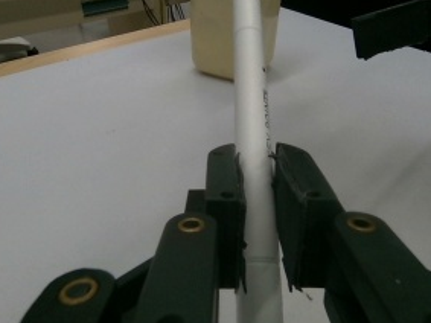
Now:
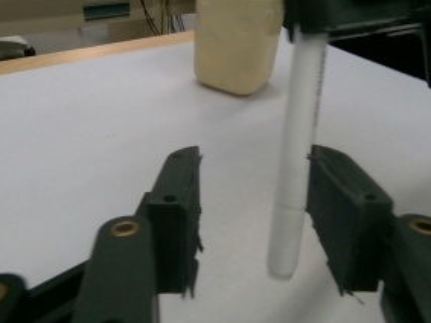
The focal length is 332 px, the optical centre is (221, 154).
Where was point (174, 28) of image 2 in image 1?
[174, 17]
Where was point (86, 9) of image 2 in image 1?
[84, 5]
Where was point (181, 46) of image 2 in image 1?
[179, 35]
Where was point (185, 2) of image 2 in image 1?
out of view
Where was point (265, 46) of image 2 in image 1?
[264, 29]
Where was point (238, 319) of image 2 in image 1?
hidden
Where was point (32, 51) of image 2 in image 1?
[35, 50]
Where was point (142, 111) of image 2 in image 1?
[142, 105]
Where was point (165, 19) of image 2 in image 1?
[164, 8]
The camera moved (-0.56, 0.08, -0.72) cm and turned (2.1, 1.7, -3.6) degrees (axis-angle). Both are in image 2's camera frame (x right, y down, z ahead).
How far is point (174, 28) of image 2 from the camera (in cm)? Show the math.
Same point in image 1: (174, 17)
Lens distortion: small
With the camera's turn undone = (174, 17) rotated by (-2.1, -1.7, 3.6) degrees = (173, 28)
Shift in x = 173 - 174 = -1 px, too small to triangulate
Depth by eye ~ 166.2 cm
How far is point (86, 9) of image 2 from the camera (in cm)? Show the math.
Same point in image 1: (84, 5)
Lens distortion: small
With the camera's turn undone = (84, 5) rotated by (-2.1, -1.7, 3.6) degrees = (84, 9)
Shift in x = 84 - 86 = -2 px, too small to triangulate
Depth by eye ~ 140.0 cm
